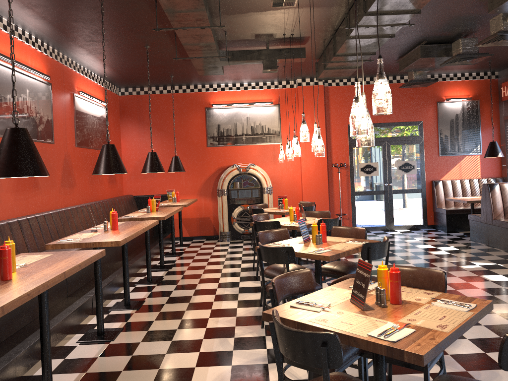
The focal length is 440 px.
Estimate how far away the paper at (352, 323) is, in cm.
233.4
